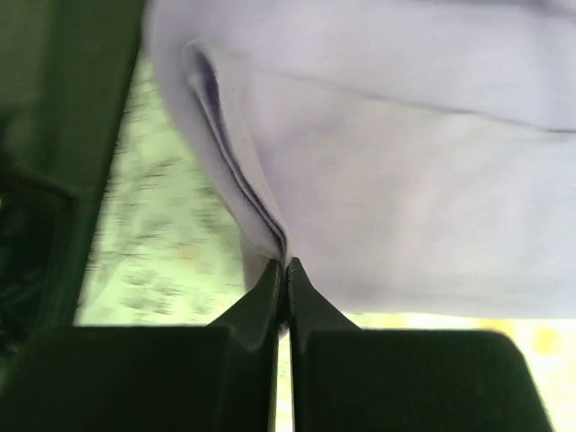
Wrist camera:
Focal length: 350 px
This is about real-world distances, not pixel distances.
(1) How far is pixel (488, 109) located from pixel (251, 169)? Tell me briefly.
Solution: Looks like 12.8 cm.
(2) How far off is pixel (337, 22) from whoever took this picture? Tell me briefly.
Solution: Around 16.6 cm.
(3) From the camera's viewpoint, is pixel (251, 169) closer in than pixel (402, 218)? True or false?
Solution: True.
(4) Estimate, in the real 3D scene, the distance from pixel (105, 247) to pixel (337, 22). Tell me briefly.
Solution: It comes to 16.2 cm.
